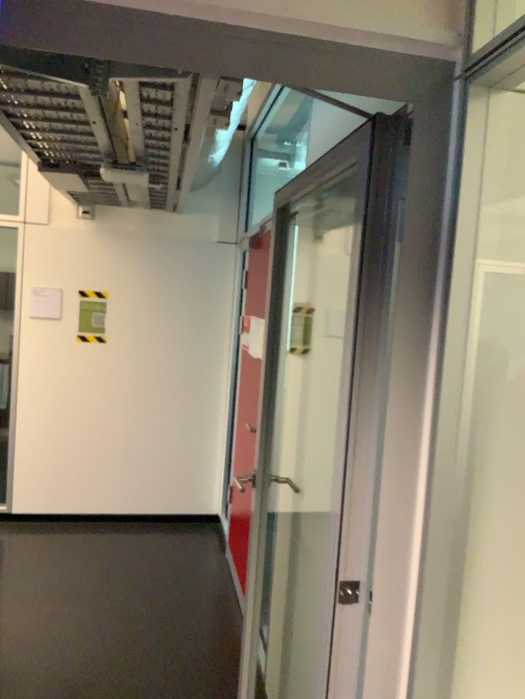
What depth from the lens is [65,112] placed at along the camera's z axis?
82.3 inches

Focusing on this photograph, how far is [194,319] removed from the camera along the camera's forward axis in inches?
172

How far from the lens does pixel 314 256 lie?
218cm

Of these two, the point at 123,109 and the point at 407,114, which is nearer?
the point at 407,114

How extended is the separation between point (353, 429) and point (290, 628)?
1.29 meters

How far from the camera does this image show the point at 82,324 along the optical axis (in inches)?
167

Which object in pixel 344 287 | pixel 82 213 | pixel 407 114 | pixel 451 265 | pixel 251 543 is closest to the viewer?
pixel 451 265

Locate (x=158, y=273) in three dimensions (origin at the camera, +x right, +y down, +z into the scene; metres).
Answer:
(-0.75, -0.51, 4.32)

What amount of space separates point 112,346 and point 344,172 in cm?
314

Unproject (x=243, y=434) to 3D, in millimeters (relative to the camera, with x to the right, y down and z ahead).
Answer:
(-120, 611, 3891)

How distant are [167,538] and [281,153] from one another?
2.79 metres

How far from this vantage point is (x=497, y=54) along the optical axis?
1054 mm

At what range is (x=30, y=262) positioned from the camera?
4.12 metres

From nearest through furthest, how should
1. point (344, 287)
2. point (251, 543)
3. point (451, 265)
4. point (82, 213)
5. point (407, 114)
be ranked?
point (451, 265)
point (407, 114)
point (344, 287)
point (251, 543)
point (82, 213)

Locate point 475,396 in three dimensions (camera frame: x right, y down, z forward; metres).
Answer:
(0.44, 0.11, 1.22)

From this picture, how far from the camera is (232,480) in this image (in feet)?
12.6

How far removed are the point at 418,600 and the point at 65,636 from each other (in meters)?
2.27

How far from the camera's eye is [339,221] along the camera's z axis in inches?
82.0

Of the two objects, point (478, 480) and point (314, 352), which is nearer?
point (478, 480)

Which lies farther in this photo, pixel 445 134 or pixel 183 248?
pixel 183 248

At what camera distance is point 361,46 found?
1.11 meters

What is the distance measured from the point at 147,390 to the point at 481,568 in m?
3.37

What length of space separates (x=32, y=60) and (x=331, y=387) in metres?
1.28
